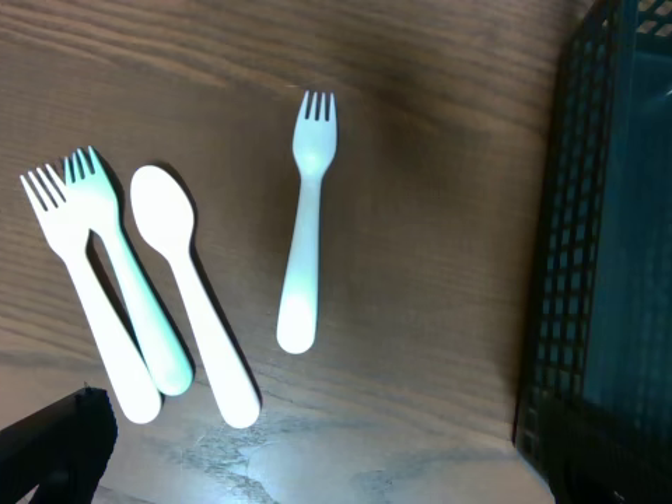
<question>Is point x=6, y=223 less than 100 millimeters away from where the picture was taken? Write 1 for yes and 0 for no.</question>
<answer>0</answer>
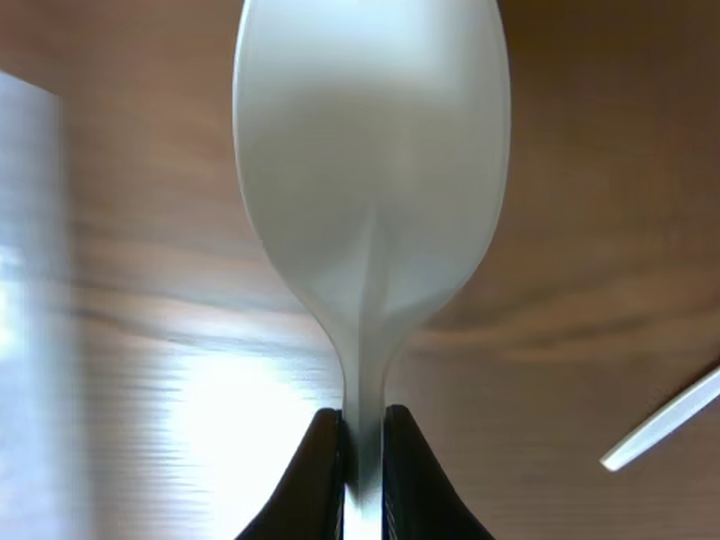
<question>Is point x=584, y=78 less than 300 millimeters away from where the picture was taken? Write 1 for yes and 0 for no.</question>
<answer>1</answer>
